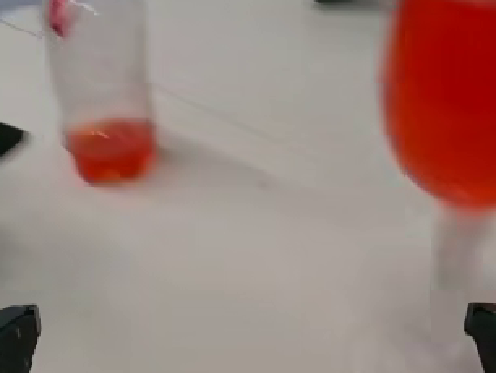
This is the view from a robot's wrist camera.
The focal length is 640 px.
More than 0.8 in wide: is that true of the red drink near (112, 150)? Yep
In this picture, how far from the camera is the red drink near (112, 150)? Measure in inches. 15.0 in
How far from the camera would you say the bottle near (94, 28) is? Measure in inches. 13.2 in
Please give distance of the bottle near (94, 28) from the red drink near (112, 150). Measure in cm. 7.2 cm
